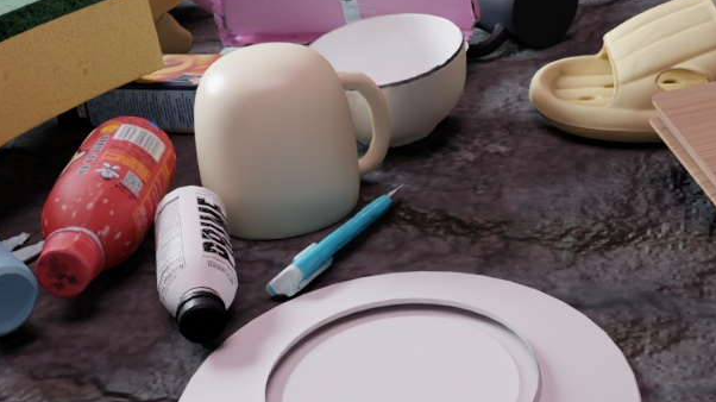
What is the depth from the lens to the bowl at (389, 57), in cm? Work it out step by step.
Edges: (310, 46), (466, 46)
True span across the line of sight ~ 10.7 cm
Apparent span = 466 - 310 = 156 px
Focal length ~ 1090 px
Distance from the camera = focal length * true span / apparent span = 1090 * 10.7 / 156 = 74.8 cm
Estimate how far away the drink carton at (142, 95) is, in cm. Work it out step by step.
Edges: (77, 114), (220, 54)
True span across the line of sight ~ 11.6 cm
Apparent span = sqrt((220 - 77)**2 + (114 - 54)**2) = 155 px
Distance from the camera = focal length * true span / apparent span = 1090 * 11.6 / 155 = 81.6 cm
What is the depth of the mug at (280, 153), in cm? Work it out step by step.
Edges: (193, 133), (391, 133)
True span across the line of sight ~ 12.0 cm
Apparent span = 391 - 193 = 198 px
Distance from the camera = focal length * true span / apparent span = 1090 * 12.0 / 198 = 66.1 cm
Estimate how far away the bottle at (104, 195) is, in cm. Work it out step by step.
Edges: (152, 123), (51, 294)
True span across the line of sight ~ 11.4 cm
Apparent span = sqrt((152 - 51)**2 + (294 - 123)**2) = 199 px
Distance from the camera = focal length * true span / apparent span = 1090 * 11.4 / 199 = 62.4 cm
